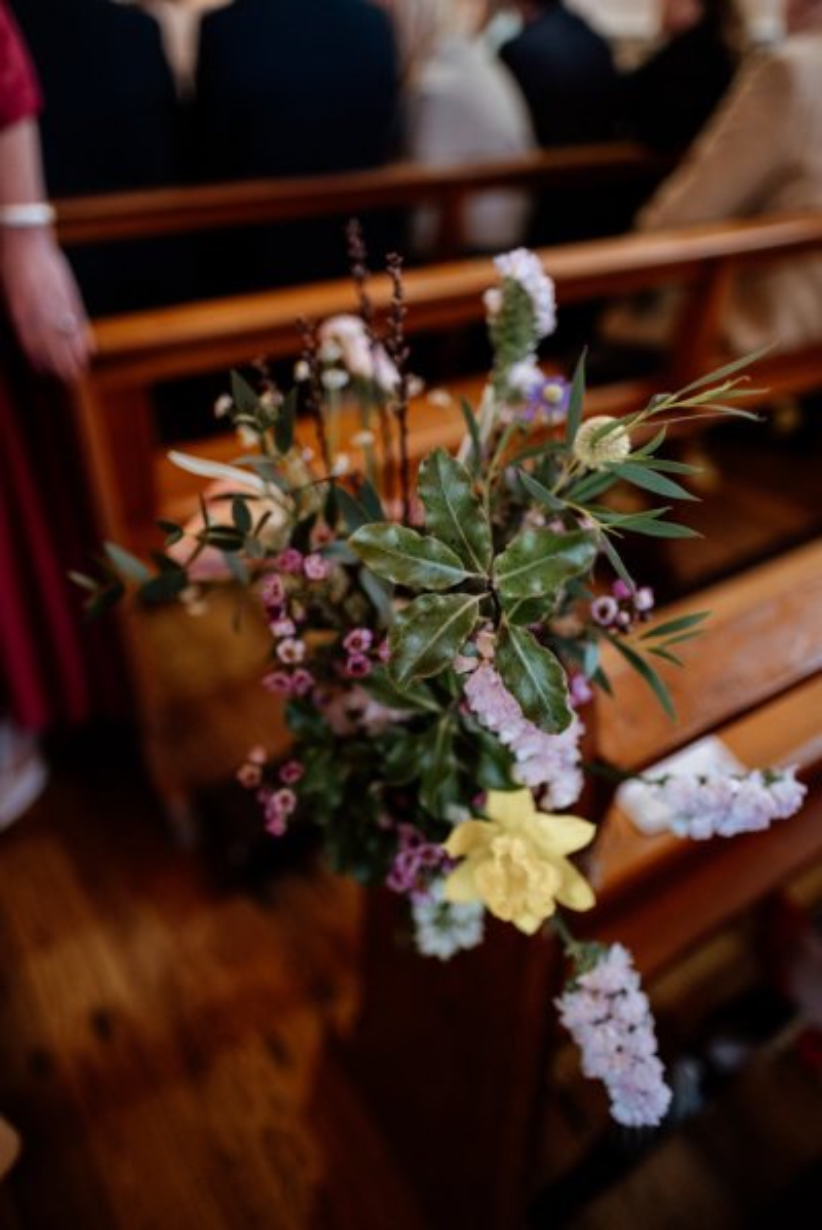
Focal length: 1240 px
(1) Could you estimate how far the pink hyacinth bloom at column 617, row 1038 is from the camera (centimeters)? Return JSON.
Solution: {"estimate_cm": 60.0}
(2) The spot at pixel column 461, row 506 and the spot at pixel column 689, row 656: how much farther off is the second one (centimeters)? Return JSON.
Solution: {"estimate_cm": 19.0}
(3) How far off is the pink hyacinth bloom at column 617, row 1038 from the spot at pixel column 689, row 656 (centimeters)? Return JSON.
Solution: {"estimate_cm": 23.7}
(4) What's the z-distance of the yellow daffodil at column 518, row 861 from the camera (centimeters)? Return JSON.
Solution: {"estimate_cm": 60.3}
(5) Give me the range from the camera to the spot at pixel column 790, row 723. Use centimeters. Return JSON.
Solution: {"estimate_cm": 76.5}
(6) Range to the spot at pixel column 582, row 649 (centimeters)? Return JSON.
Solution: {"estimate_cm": 67.8}
